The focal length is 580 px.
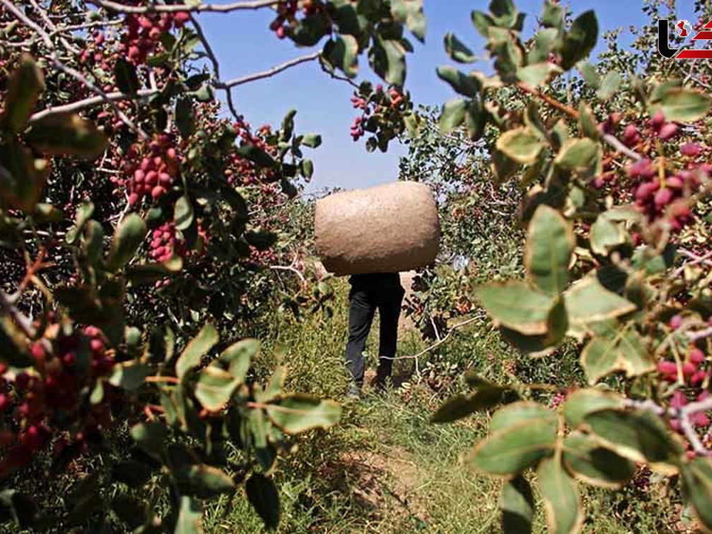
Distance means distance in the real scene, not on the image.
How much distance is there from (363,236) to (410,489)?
1828 mm

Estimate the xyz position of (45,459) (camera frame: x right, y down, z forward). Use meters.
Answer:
(-1.47, 0.91, 2.73)

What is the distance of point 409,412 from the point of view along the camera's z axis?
4117 millimetres

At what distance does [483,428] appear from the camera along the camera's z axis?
3.91 m

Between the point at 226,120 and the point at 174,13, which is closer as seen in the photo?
the point at 174,13

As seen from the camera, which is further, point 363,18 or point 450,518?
point 450,518

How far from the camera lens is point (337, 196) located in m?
4.51

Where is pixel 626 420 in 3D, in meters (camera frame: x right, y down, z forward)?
(0.28, 0.16, 0.60)

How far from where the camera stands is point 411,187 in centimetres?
453

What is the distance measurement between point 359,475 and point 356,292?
1688mm

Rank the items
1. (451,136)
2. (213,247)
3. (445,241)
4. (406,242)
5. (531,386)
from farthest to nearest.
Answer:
(445,241) → (451,136) → (406,242) → (213,247) → (531,386)

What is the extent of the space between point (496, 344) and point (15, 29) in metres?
4.06

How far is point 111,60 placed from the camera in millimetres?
1763

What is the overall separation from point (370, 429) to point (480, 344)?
1436 millimetres

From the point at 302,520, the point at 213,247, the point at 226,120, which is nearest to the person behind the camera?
the point at 213,247

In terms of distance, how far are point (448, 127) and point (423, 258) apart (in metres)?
3.46

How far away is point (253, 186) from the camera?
3.19 metres

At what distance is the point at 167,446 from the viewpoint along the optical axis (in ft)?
3.07

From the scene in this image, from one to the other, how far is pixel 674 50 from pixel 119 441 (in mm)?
4693

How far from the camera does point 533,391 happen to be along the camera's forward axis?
11.9 feet

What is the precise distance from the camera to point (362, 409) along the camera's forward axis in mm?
3964

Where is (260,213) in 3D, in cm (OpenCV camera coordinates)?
(-81, -45, 493)
